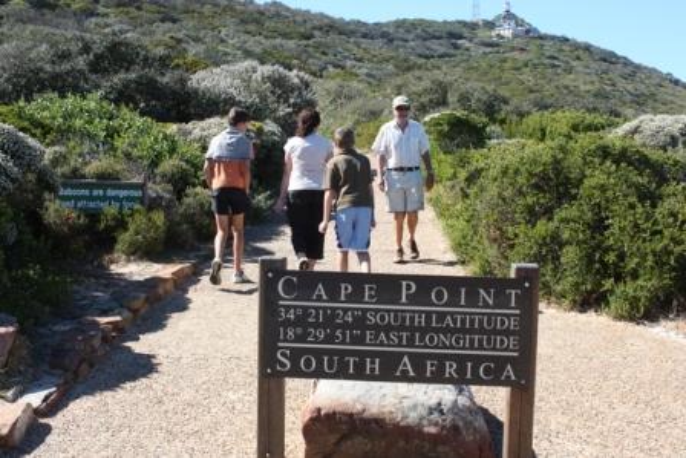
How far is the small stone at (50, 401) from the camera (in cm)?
553.7
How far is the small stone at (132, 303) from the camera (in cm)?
764.5
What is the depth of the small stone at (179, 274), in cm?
900.0
